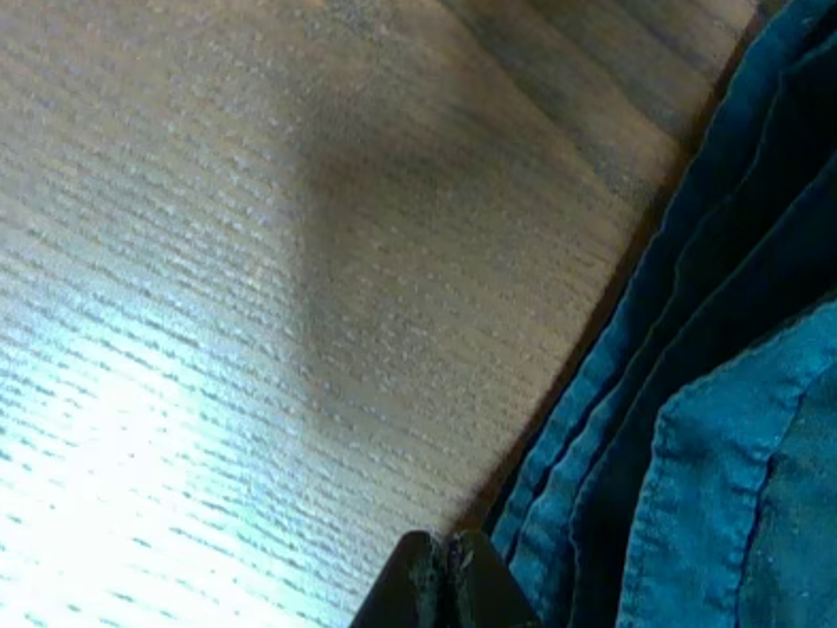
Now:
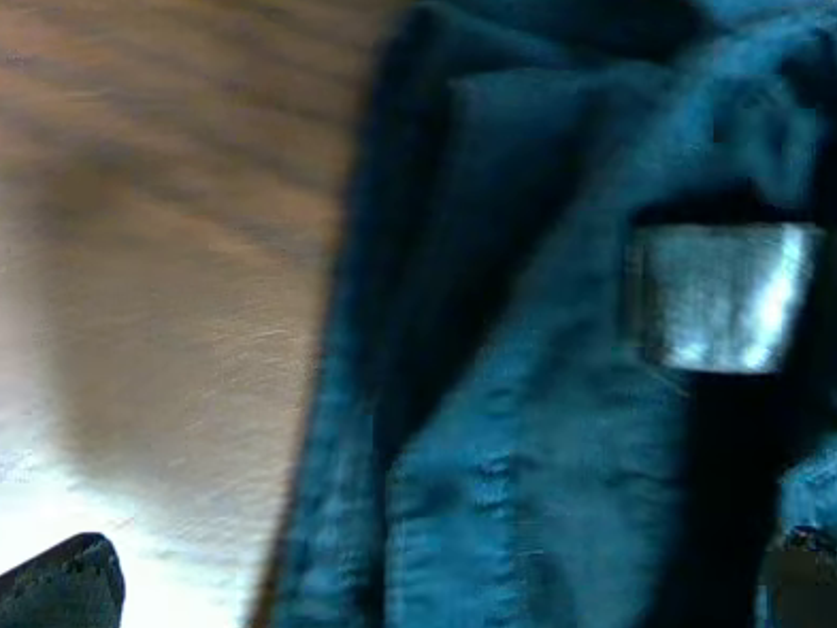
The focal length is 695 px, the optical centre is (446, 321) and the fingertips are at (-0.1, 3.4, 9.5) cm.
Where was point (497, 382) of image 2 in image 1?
[790, 369]
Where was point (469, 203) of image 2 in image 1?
out of view
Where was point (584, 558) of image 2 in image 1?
[815, 595]
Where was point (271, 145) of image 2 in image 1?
[635, 65]
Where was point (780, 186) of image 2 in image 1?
out of view
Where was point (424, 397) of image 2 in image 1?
[728, 343]
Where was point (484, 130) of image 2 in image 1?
out of view
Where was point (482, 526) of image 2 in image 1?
[729, 507]
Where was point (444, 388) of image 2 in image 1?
[745, 345]
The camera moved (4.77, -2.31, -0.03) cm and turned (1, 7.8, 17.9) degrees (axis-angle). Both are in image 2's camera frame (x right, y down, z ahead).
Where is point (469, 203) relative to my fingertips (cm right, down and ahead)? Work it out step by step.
Match in image 1: out of view, so can't triangulate
Depth by eye ~ 17.0 cm
Right of the camera = (x - centre x) * depth / focal length = (469 - 446) * 17.0 / 695 = 0.6 cm
Down from the camera = (y - centre y) * depth / focal length = (203 - 321) * 17.0 / 695 = -2.9 cm
From the fingertips = (right, down, depth) - fingertips = (0.6, -2.9, 17.0) - (-0.1, 3.4, 9.5) = (0.7, -6.3, 7.5) cm
Would the fingertips close on that exact spot? no
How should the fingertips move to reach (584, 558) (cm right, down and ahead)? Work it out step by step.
Match in image 1: (815, 595)
Lens distortion: small
Corrected for the turn = (815, 595) rotated by (-1, -7.8, -17.9) degrees = (766, 485)
Parallax in x = 766 - 584 = 182 px
Pixels from centre = 766 - 446 = 320 px
Depth = (focal length * move right - pixels from centre * move ahead) / parallax = (695 * 4.77 - 320 * (-0.03)) / 182 = (3315.15 - (-9.6)) / 182 = 3324.75 / 182 = 18.3 cm
Right of the camera = (x - centre x) * depth / focal length = (584 - 446) * 18.3 / 695 = 3.6 cm
Down from the camera = (y - centre y) * depth / focal length = (558 - 321) * 18.3 / 695 = 6.2 cm
From the fingertips = (right, down, depth) - fingertips = (3.6, 6.2, 18.3) - (-0.1, 3.4, 9.5) = (3.7, 2.8, 8.8) cm
Would the fingertips close on that exact spot? no
